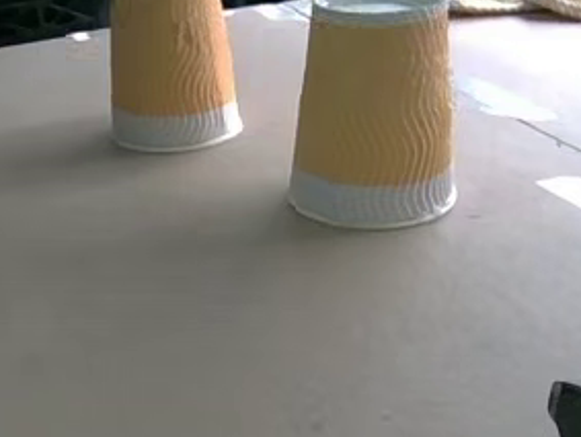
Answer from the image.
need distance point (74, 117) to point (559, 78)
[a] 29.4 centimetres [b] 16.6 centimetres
a
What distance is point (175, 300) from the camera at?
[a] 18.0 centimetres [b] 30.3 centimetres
b
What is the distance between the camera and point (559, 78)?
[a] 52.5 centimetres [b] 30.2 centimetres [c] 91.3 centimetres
a
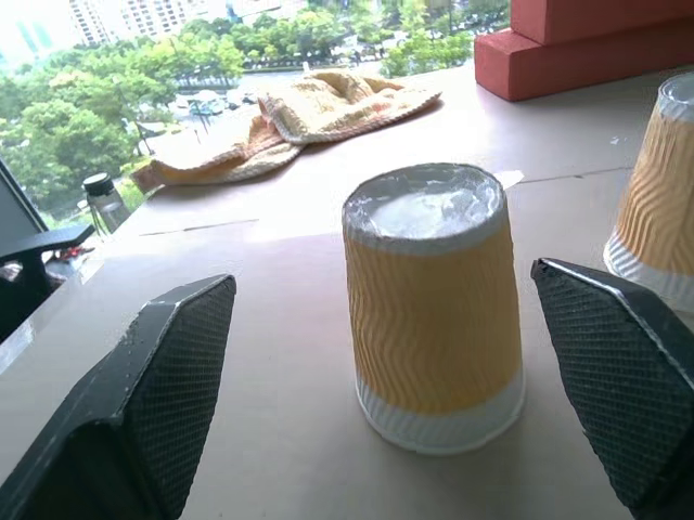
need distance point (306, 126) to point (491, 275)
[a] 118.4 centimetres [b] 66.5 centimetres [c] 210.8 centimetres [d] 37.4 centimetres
d
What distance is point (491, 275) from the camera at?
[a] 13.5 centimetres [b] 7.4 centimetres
a
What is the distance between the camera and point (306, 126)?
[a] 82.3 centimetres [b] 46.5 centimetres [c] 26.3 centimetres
b
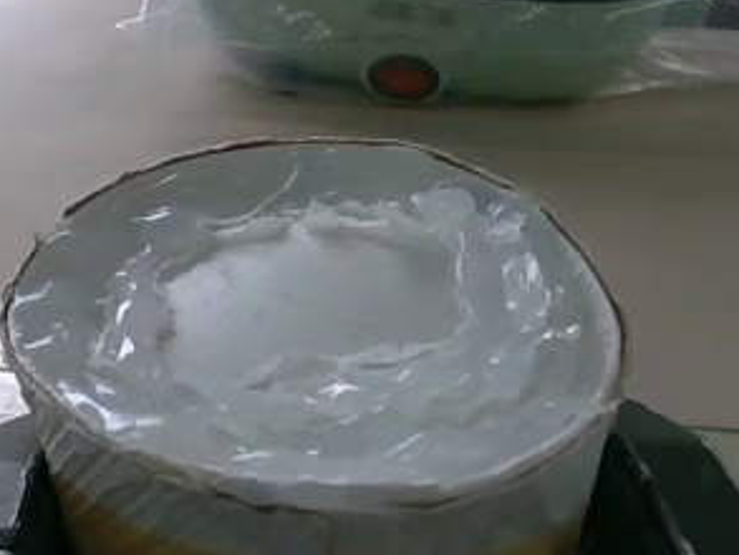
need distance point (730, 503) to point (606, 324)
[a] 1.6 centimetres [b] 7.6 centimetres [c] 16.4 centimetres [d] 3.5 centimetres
a
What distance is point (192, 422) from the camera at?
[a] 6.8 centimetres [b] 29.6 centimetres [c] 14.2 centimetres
a
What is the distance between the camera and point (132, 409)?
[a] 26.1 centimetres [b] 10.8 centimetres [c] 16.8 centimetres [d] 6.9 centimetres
d
